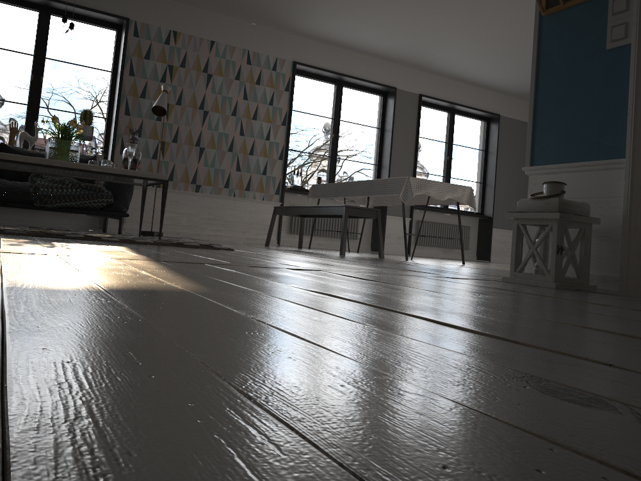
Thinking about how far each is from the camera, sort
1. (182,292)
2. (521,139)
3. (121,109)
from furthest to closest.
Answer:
(521,139), (121,109), (182,292)

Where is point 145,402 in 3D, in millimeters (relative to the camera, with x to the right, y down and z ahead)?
(-118, 108, 388)

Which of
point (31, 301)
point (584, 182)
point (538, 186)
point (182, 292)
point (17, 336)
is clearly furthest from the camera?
point (538, 186)

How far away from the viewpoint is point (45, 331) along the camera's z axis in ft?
1.95

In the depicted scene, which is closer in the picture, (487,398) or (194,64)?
(487,398)

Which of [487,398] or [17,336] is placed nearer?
[487,398]

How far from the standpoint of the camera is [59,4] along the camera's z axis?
21.0ft

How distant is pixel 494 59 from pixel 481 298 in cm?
755

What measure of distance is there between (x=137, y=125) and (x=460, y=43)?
4454 mm

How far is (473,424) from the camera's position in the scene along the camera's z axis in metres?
0.40

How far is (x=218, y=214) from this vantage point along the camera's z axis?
24.6 ft

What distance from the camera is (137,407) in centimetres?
38

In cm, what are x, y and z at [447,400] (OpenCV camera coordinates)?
(10, 13, 46)

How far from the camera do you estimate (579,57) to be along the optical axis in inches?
108

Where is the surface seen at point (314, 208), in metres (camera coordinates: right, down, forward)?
(-0.06, -0.32, 5.59)

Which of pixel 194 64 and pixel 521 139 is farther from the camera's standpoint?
pixel 521 139

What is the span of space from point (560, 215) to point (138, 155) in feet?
11.1

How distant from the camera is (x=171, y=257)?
2.28 meters

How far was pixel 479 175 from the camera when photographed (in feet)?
33.7

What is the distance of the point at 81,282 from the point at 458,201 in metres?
4.93

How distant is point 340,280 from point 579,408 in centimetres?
131

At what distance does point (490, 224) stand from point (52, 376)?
1005cm

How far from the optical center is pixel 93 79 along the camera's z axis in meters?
35.2
